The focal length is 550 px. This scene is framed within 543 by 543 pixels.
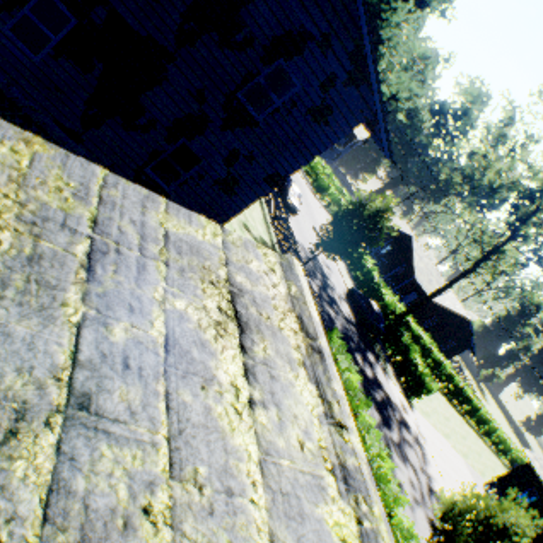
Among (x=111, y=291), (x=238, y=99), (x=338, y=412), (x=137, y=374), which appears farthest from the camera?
(x=238, y=99)

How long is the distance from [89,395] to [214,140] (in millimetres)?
14938

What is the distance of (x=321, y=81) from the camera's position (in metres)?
15.5

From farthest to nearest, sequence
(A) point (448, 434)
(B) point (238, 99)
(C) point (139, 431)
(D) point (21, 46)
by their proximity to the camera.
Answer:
(A) point (448, 434)
(B) point (238, 99)
(D) point (21, 46)
(C) point (139, 431)

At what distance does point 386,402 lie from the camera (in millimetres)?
34789

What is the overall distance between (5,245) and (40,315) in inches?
14.2

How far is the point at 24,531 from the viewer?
1318 mm

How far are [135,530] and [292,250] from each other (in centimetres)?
3154

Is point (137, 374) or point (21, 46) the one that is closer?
point (137, 374)

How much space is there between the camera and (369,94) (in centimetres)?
1597

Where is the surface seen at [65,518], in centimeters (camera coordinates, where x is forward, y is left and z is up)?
(140, 54, -65)

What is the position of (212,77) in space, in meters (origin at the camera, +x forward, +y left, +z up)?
(14.95, 1.63, 5.30)

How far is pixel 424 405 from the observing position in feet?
150

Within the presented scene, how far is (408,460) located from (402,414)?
18.4 ft

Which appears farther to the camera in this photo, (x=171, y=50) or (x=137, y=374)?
(x=171, y=50)

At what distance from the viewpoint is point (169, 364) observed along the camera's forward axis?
2084 mm

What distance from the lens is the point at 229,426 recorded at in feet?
6.65

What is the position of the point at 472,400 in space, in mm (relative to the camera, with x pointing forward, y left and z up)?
(62403, -22536, -14577)

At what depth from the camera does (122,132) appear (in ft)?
50.6

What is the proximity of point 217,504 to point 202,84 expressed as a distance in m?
14.6

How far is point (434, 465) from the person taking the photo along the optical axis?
35.8 meters

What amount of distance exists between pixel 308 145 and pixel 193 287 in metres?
14.6
